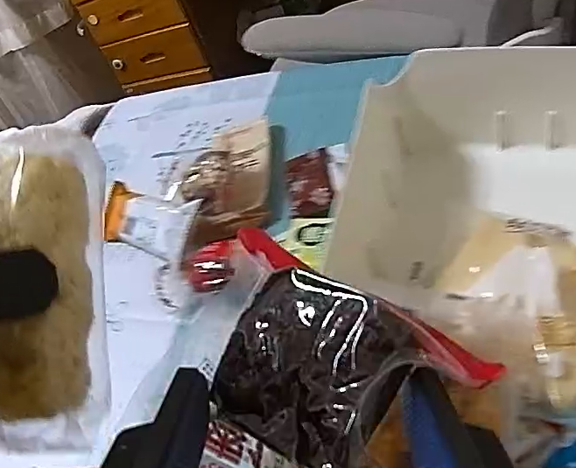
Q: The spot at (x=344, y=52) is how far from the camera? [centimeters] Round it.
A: Roughly 52 cm.
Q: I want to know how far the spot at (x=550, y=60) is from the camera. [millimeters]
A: Roughly 313 mm.
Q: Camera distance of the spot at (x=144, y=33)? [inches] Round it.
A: Roughly 56 in.
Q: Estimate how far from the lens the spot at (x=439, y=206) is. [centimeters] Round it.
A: Roughly 37 cm.
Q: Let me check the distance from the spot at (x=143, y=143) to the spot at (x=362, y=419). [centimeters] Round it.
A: Roughly 48 cm.
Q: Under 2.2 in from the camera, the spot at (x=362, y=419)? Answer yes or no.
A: No.
